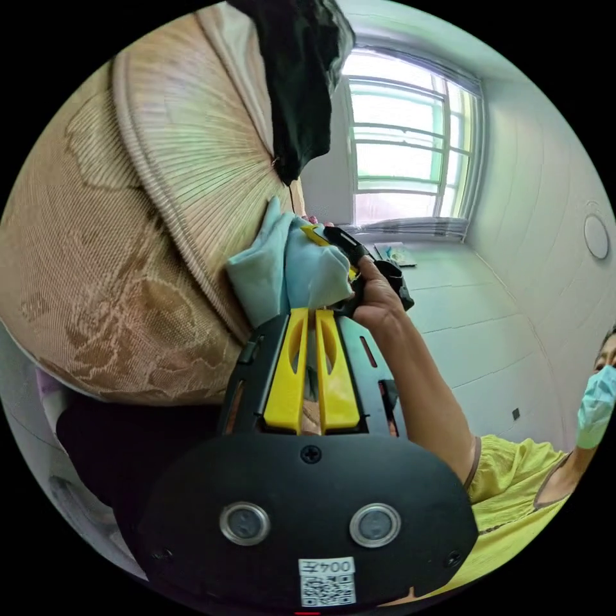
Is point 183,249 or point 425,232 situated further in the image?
point 425,232

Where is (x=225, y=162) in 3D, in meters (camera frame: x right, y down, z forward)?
(-0.086, -0.153, 0.132)

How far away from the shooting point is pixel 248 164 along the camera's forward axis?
0.652 feet

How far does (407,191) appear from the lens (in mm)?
1975

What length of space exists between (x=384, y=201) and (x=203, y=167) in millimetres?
2735

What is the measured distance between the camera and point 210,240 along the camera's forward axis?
0.115 meters

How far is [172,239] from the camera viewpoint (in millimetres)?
80

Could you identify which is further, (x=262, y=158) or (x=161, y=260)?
(x=262, y=158)

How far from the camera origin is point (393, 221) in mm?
2272

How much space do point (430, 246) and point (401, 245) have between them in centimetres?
51.6

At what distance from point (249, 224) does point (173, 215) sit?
0.138 metres

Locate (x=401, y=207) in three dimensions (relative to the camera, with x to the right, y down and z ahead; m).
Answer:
(1.327, -1.542, 2.181)

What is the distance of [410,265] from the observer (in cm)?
209.1

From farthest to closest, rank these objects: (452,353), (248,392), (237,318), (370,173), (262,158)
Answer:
(370,173) → (452,353) → (262,158) → (237,318) → (248,392)

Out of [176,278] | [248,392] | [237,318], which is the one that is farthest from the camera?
[237,318]

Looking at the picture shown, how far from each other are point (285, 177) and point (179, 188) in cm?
55.9

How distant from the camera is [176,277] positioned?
0.089m

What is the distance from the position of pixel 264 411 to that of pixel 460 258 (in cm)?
315.6

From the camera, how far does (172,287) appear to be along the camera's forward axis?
88mm

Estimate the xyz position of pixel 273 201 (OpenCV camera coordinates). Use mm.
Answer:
(-76, -229, 324)

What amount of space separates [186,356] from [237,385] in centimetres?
6.6

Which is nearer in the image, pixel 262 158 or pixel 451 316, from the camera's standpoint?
pixel 262 158

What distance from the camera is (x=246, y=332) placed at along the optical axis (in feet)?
0.536
